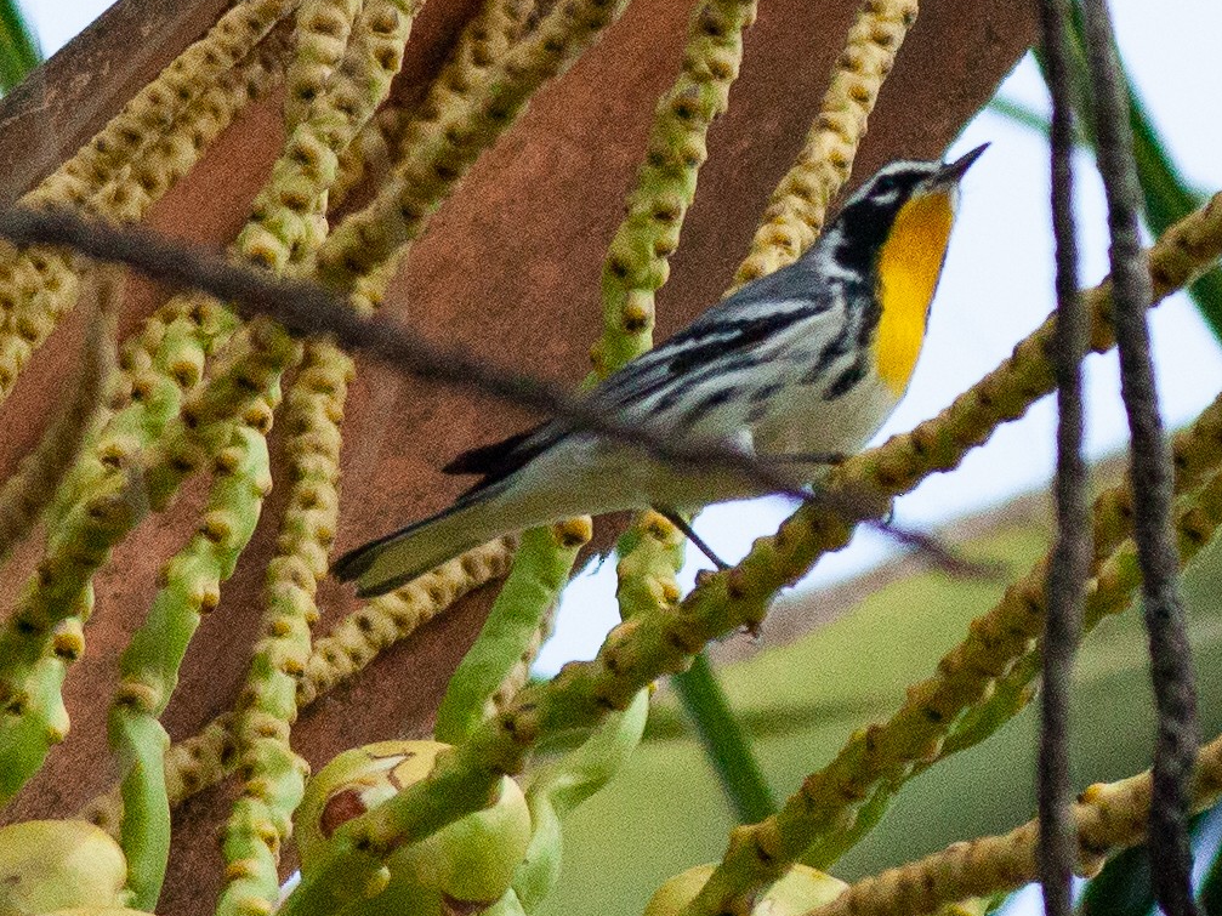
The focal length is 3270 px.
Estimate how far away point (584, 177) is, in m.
0.746
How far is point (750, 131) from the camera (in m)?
0.770
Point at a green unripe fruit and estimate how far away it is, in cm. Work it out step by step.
Pixel: (427, 862)
Endpoints: (308, 786), (512, 876)
Size in the image = √((512 - 308)² + (876 - 786)²) = 223 px
True size ≈ 3.5 cm
Distance = focal length · true size / size in the image = 3270 · 3.5 / 223 = 51.3 cm
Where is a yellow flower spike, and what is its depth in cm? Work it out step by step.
Pixel: (172, 643)
Endpoints: (135, 898), (274, 383)
Size in the image = √((274 - 135)² + (898 - 383)²) = 533 px
True size ≈ 9.0 cm
Distance = focal length · true size / size in the image = 3270 · 9.0 / 533 = 55.2 cm
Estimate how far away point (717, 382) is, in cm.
81.1
